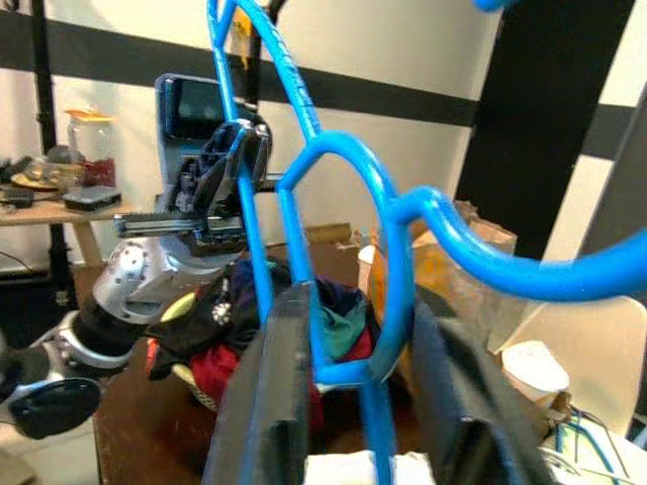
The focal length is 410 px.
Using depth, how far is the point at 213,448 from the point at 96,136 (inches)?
54.3in
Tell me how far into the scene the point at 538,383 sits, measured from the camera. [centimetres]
55.2cm
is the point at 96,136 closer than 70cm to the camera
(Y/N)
N
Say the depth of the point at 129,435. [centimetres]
51.0cm
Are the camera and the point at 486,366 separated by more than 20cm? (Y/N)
N
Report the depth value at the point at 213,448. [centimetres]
6.6cm
